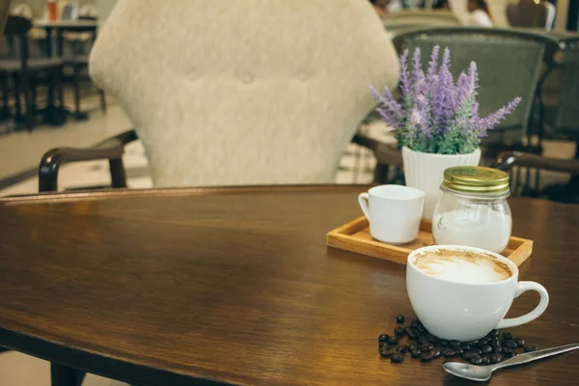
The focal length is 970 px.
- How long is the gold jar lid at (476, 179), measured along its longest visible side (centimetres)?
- 7 centimetres
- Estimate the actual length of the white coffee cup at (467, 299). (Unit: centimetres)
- 13 centimetres
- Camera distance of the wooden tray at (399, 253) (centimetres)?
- 114 centimetres
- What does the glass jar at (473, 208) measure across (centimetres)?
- 9 centimetres
